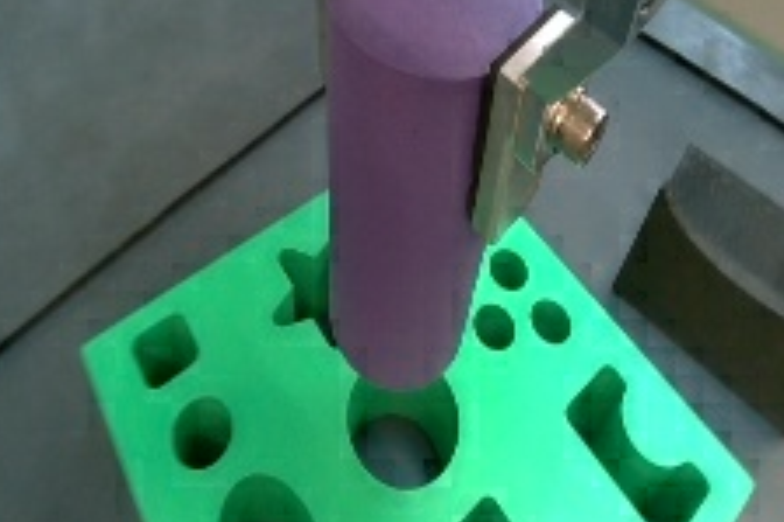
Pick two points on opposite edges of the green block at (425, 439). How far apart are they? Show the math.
Physical span ≈ 28.3 cm
Opposite edges: (113, 439), (715, 439)
Span in the image = 715 - 113 = 602 px
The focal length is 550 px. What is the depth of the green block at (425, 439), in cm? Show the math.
Distance from the camera = focal length * physical span / span in the image = 550 * 28.3 / 602 = 25.9 cm
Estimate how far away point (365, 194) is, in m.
0.13
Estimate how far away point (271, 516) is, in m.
0.27
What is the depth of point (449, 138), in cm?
11.9
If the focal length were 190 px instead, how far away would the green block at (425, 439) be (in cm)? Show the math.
Distance from the camera = focal length * physical span / span in the image = 190 * 28.3 / 602 = 8.9 cm
